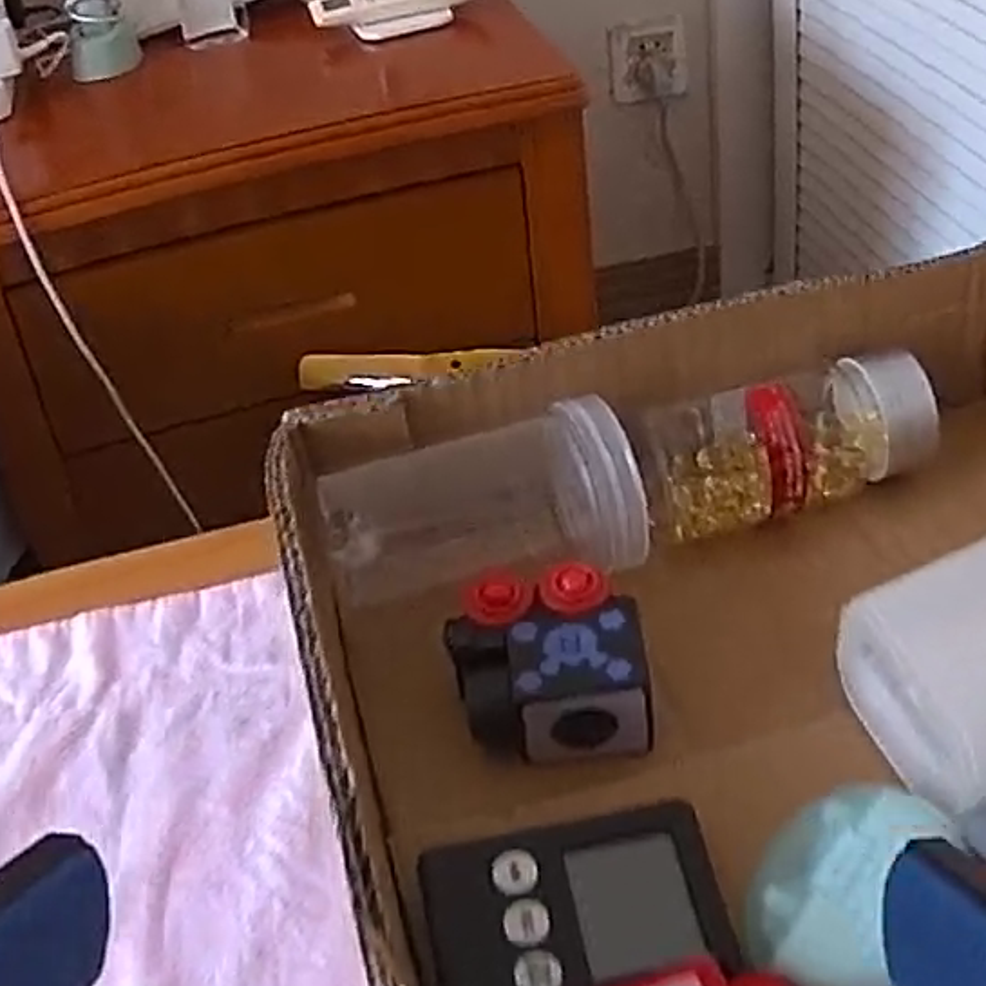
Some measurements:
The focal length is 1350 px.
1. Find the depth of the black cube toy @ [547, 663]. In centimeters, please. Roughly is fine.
Estimated at 35 cm.
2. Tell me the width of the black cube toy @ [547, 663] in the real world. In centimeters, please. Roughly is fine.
Around 5 cm, I'd say.
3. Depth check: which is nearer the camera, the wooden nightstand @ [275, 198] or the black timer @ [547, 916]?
The black timer is the nearer one.
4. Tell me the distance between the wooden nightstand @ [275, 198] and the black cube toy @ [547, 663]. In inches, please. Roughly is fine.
It's about 25 in.
